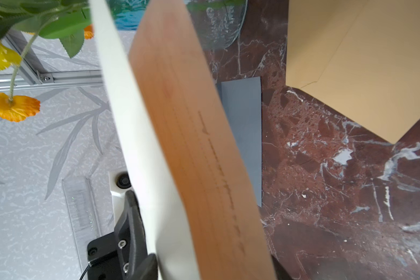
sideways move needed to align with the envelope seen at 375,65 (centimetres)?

14.9 cm to the right.

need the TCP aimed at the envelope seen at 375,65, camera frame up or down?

Up.

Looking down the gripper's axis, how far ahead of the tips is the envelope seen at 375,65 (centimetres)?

11.9 cm.

